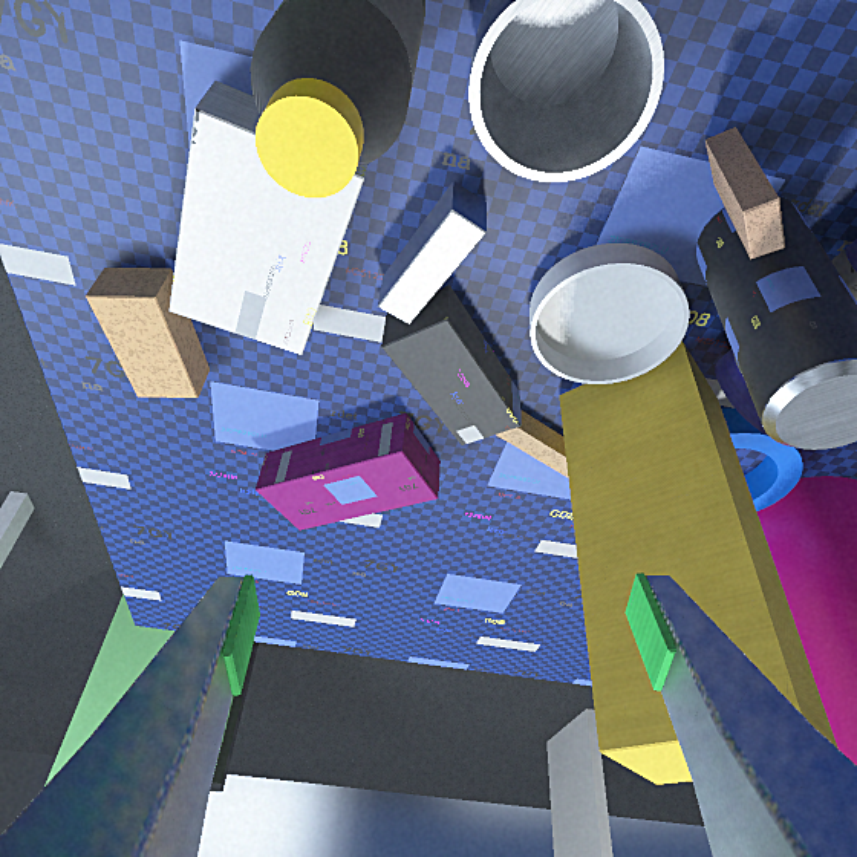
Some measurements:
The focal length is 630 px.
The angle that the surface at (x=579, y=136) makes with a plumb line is 3°.
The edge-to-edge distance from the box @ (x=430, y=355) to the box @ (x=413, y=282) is 0.5 cm.
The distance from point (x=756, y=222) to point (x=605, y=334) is 13.9 cm.
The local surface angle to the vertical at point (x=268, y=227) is 90°.
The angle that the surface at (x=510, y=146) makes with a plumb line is 1°.
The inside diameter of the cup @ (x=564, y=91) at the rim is 6.4 cm.
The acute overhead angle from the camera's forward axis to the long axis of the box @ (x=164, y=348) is 4°.
